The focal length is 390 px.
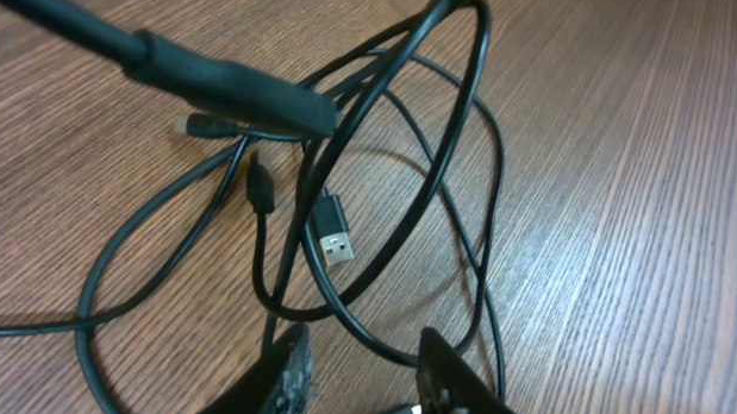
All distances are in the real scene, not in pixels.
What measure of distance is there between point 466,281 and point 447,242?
2.1 centimetres

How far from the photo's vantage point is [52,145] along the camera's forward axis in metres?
0.15

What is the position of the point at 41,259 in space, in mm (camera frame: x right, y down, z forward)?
(-115, 19, 134)

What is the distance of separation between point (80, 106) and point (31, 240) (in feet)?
0.19

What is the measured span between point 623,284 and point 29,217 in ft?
0.96

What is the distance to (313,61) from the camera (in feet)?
0.67

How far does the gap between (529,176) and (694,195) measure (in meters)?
0.16

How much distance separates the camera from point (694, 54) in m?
0.36

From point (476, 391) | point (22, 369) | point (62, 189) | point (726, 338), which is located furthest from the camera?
point (726, 338)

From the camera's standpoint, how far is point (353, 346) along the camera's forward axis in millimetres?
162

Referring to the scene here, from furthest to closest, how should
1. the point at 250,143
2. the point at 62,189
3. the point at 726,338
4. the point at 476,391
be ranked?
the point at 726,338 > the point at 250,143 > the point at 62,189 > the point at 476,391

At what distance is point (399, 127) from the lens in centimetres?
20.9

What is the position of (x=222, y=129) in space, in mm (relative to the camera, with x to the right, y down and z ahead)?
(-63, -33, 165)

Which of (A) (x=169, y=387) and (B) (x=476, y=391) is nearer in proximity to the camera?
(B) (x=476, y=391)

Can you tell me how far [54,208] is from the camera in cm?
14.1

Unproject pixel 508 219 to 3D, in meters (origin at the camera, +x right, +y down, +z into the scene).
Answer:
(0.078, 0.007, 0.215)

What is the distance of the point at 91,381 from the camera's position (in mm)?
126

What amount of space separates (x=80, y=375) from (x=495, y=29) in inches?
11.59

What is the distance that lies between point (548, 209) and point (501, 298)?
0.219 ft

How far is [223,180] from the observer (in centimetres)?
16.5

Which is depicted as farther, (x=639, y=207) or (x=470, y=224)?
(x=639, y=207)

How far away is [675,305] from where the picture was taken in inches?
9.44

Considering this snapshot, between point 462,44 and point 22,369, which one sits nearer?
point 22,369
